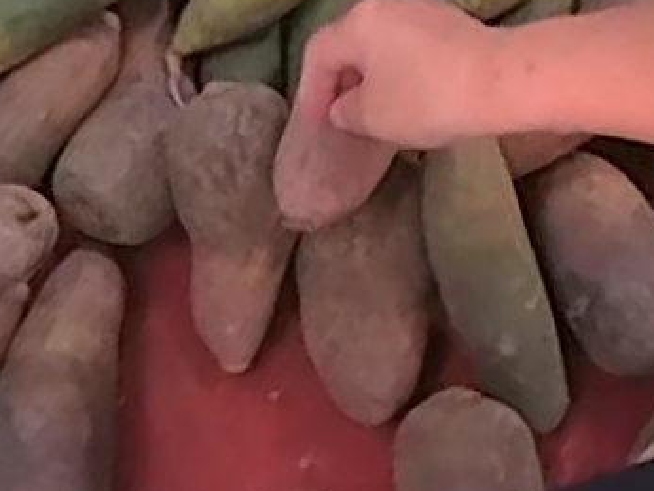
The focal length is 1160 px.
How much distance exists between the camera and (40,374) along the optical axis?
64.6 cm

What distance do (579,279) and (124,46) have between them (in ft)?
1.025

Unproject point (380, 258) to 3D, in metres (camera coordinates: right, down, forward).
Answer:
(0.030, 0.007, 0.658)

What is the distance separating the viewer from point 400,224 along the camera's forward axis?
0.654 metres

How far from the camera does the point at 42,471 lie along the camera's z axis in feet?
2.051

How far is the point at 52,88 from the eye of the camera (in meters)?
0.692

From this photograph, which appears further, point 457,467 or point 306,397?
point 306,397

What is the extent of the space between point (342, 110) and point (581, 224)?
187 mm

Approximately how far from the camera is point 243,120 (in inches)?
24.95

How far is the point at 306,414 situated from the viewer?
71.7 centimetres

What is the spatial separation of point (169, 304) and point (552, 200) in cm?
24.1

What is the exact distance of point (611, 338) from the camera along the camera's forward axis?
68.0 cm

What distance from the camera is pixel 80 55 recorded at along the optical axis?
0.693m

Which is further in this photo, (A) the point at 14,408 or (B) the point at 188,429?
(B) the point at 188,429

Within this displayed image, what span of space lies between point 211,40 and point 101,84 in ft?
0.240

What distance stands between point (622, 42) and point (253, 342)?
13.08 inches

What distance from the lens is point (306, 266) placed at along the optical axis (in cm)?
68.0

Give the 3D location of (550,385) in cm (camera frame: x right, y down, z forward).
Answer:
(12.6, 7.9, 67.7)

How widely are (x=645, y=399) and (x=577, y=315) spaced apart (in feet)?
0.236

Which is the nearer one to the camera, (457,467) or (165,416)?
(457,467)

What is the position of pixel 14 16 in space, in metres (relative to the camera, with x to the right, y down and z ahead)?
(-0.176, -0.129, 0.636)
